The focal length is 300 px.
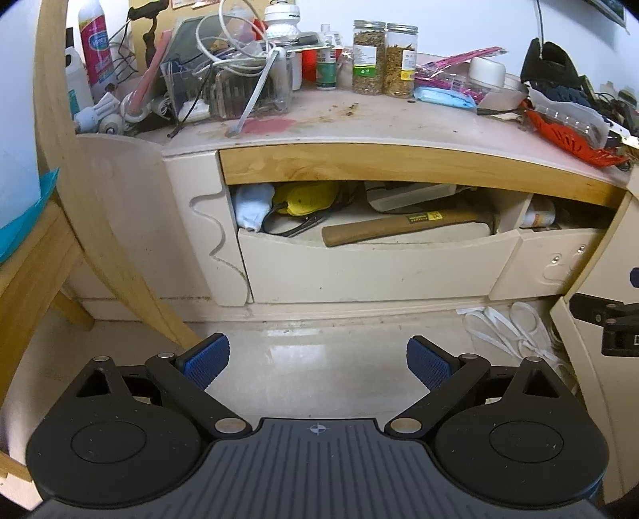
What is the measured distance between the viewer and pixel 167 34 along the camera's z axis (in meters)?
0.247

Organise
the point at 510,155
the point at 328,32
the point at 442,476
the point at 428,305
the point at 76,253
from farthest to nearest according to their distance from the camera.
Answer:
the point at 428,305 > the point at 328,32 > the point at 510,155 > the point at 76,253 > the point at 442,476

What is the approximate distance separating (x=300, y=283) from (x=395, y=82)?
1.284 ft

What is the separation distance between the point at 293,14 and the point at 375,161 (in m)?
0.343

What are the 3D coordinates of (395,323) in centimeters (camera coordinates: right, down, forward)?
(15.3, 10.5, 55.4)

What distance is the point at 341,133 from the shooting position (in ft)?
1.026

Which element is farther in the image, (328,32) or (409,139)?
(328,32)

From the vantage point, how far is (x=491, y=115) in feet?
1.377

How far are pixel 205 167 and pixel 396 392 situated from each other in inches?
17.41

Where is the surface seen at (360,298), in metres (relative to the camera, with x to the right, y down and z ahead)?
(0.074, 0.050, 0.500)

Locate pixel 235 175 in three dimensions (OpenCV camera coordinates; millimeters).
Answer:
(-96, -111, 333)

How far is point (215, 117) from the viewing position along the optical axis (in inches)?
14.13

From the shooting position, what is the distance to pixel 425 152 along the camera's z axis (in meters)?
0.310

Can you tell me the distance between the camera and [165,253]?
0.433m

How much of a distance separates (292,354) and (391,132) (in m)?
0.393

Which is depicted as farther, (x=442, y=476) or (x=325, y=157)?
(x=325, y=157)

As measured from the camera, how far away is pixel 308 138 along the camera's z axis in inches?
11.97

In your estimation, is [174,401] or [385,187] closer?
[174,401]

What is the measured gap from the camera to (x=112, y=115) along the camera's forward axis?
342 mm

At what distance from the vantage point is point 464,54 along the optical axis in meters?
0.442

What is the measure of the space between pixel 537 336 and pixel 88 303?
3.230 feet

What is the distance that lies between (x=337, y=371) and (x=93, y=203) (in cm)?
44.0

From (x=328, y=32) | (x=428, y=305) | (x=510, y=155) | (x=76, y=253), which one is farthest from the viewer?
(x=428, y=305)
